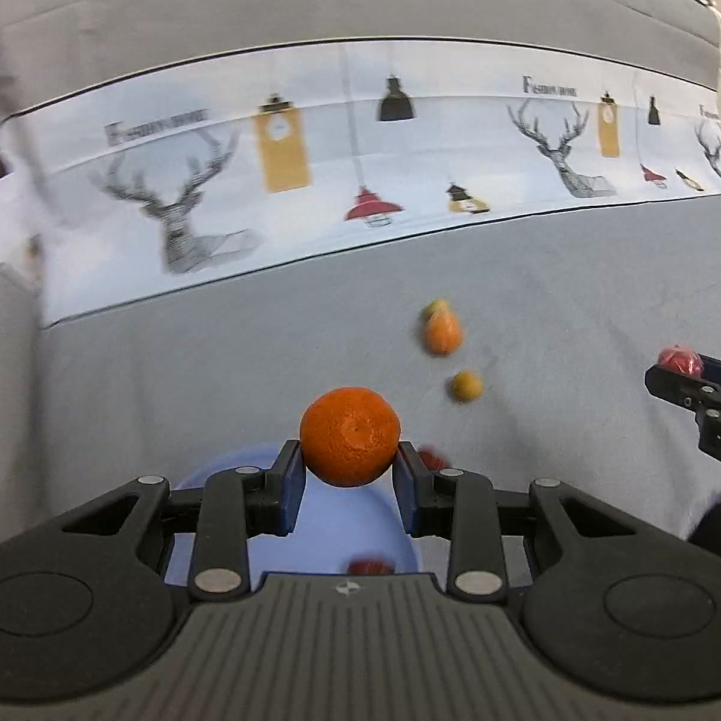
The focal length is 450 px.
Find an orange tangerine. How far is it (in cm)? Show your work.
Pixel: (349, 435)
Edge pixels: (299, 437), (400, 437)
Size in the image = 400 - 299 = 101 px
Physical size ≈ 3.2 cm
Depth = focal length * physical size / size in the image = 450 * 3.2 / 101 = 14.3 cm
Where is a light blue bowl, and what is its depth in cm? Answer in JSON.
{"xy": [321, 532], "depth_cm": 30.6}
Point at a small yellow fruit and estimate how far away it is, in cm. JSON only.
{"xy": [466, 386], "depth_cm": 38.7}
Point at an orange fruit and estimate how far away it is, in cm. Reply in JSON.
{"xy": [443, 332], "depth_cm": 41.6}
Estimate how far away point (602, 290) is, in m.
0.490
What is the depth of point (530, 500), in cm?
9.4
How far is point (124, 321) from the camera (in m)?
0.440
